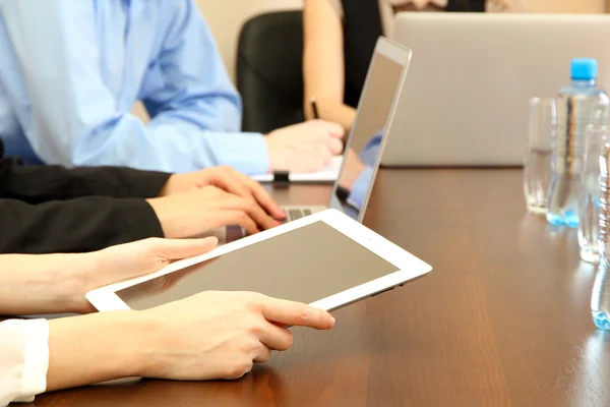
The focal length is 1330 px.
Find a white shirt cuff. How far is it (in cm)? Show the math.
Pixel: (35, 360)
Edge pixels: (29, 401), (39, 320)
Size in the image = sqrt((39 - 29)^2 + (401 - 320)^2) = 82 px
Physical size: about 7.4 cm
Depth = focal length * physical size / size in the image = 1330 * 7.4 / 82 = 120.0 cm
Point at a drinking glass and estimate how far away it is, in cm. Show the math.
Pixel: (539, 154)
Edge pixels: (535, 213), (544, 98)
Size in the image = sqrt((544 - 535)^2 + (213 - 98)^2) = 115 px
Physical size: about 15.5 cm
Depth = focal length * physical size / size in the image = 1330 * 15.5 / 115 = 179.3 cm
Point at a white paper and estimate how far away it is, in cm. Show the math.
Pixel: (309, 176)
Edge pixels: (253, 179), (340, 169)
Size in the image = sqrt((340 - 253)^2 + (179 - 169)^2) = 88 px
Physical size: about 12.9 cm
Depth = focal length * physical size / size in the image = 1330 * 12.9 / 88 = 195.0 cm
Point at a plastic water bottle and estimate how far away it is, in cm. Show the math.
Pixel: (571, 141)
Edge pixels: (559, 223), (584, 58)
Size in the image = sqrt((584 - 559)^2 + (223 - 58)^2) = 167 px
Physical size: about 21.5 cm
Depth = focal length * physical size / size in the image = 1330 * 21.5 / 167 = 171.2 cm
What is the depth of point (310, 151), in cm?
201.2
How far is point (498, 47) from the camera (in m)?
1.951
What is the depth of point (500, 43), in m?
1.949
